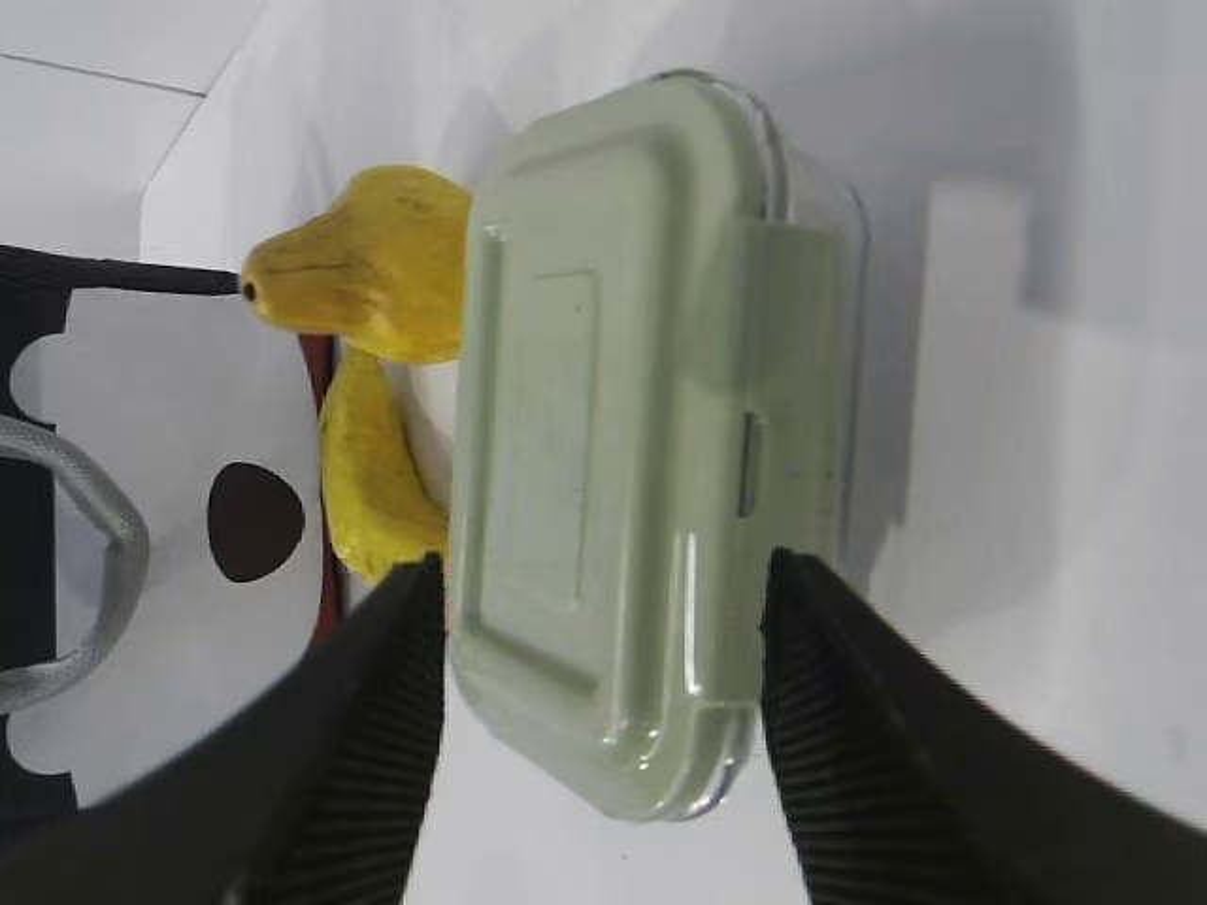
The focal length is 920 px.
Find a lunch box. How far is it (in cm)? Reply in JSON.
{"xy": [642, 434], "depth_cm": 16.9}
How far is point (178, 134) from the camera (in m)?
0.80
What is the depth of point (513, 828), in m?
0.31
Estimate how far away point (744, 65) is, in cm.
23.4
